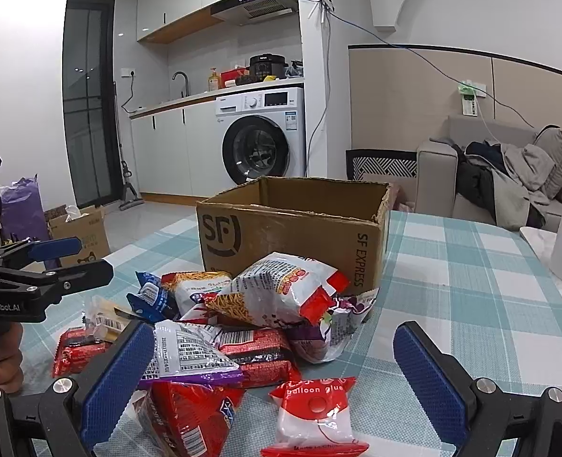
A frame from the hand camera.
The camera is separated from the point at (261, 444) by 6 inches.
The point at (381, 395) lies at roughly 7 inches from the camera.
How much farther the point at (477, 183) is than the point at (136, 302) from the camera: 31 inches.
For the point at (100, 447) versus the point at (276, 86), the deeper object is the point at (276, 86).
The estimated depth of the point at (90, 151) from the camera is 85 inches.
